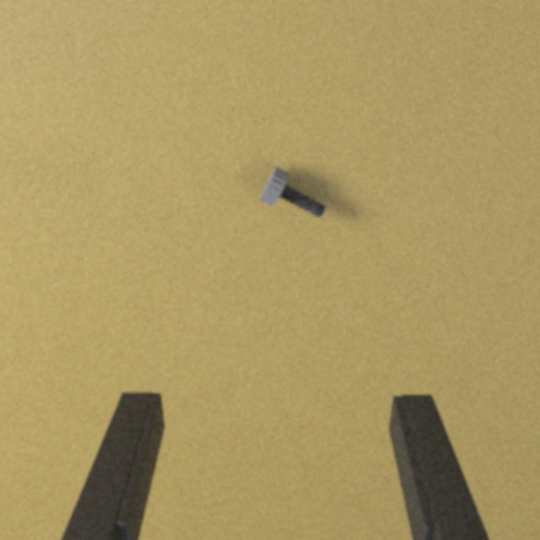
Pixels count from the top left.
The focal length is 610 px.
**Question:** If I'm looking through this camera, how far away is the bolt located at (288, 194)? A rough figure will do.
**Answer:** 240 millimetres

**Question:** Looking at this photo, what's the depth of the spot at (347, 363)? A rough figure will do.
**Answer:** 286 millimetres

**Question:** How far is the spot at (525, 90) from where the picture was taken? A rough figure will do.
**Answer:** 223 millimetres

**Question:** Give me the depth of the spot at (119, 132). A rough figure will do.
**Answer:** 245 millimetres

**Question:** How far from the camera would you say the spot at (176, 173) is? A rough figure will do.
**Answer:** 251 millimetres

